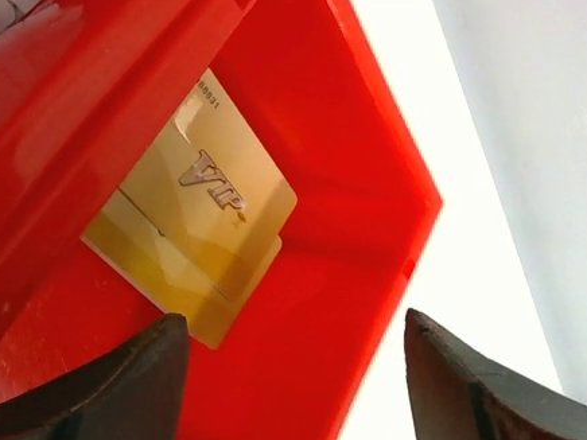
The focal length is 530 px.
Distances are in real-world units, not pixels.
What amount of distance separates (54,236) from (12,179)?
0.038 ft

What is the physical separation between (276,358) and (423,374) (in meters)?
0.073

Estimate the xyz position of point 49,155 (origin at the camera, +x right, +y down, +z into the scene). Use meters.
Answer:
(-0.042, -0.011, 0.091)

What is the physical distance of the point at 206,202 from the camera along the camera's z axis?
191 millimetres

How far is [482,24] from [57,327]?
34.2 centimetres

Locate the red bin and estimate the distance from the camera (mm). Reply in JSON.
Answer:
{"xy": [311, 378], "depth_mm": 174}

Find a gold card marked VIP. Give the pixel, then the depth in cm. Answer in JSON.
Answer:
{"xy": [205, 203], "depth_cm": 19.0}

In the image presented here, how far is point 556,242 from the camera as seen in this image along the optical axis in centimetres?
51.2

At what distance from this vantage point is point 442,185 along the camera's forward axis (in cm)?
38.1

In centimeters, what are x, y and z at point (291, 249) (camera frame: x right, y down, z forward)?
(-0.1, 1.2, 21.6)

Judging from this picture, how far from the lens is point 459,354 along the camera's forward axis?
10.7 centimetres

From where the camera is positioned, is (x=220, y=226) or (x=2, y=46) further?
(x=220, y=226)

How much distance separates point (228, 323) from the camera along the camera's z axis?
0.201 metres

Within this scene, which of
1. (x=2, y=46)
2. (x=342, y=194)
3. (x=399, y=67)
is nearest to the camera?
(x=2, y=46)

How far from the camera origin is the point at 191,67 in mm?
112

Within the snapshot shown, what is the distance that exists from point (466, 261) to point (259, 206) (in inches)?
10.49

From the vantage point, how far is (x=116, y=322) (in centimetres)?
18.2

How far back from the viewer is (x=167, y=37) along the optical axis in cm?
10.8

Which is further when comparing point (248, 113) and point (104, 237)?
point (248, 113)
